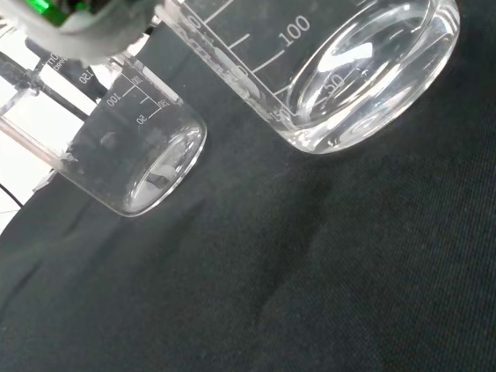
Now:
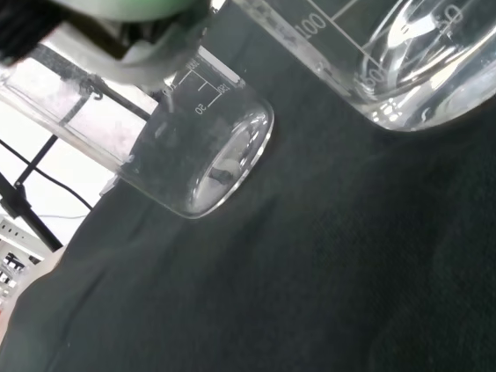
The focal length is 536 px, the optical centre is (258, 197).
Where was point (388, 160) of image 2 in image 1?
[289, 176]
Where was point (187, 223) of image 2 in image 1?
[124, 221]
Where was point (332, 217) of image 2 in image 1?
[245, 218]
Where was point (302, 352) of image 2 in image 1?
[213, 317]
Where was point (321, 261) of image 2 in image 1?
[233, 251]
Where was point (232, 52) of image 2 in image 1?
[173, 65]
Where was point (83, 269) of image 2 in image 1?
[16, 260]
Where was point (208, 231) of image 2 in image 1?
[143, 227]
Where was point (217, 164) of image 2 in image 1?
[154, 170]
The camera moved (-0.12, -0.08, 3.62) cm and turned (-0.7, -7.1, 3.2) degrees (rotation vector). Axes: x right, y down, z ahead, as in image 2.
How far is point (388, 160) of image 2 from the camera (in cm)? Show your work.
Match in image 1: (289, 176)
Lens distortion: small
With the camera's turn undone = (289, 176) rotated by (0.7, 7.1, -3.2) degrees = (355, 165)
Shift in x = 355 − 388 = -33 px
Pixels from centre = 355 − 258 = 97 px
Depth = (focal length × move right − pixels from centre × move ahead) ÷ shift = (536 × (-0.12) − 97 × 3.62) ÷ (-33) = (-64.32 − 351.14) ÷ (-33) = -415.46 ÷ (-33) = 12.6 cm
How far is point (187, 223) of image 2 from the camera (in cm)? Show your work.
Match in image 1: (124, 221)
Lens distortion: small
With the camera's turn undone = (124, 221) rotated by (0.7, 7.1, -3.2) degrees = (194, 219)
Shift in x = 194 − 187 = 7 px, too small to triangulate
Estimated depth ≈ 23.1 cm
